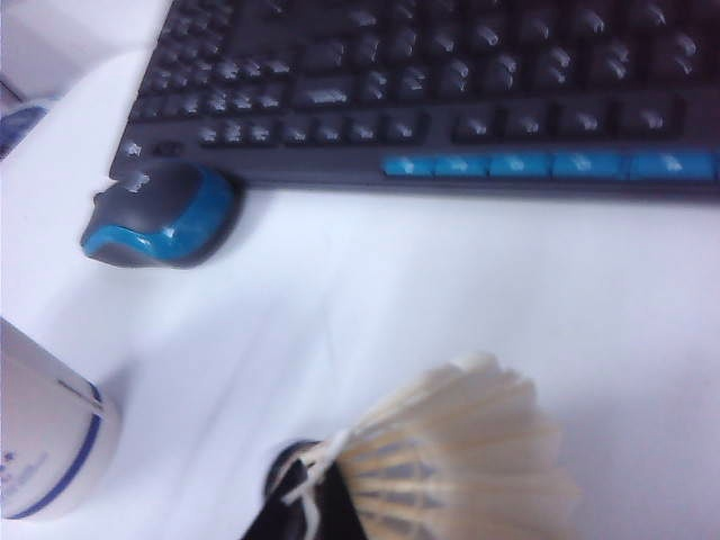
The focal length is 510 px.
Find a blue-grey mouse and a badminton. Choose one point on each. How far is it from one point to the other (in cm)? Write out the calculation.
Blue-grey mouse: at (163, 216), depth ≈ 23.9 cm
Badminton: at (461, 456), depth ≈ 12.9 cm
Offset in the image plane ≈ 13.8 cm
Depth offset = 23.9 − 12.9 = 11.0 cm
Straight-line distance = √(offset in the image plane² + depth offset²) = √(13.8² + 11.0²) = 17.6 cm
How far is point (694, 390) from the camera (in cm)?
13.7
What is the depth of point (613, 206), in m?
0.18
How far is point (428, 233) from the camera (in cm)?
20.7
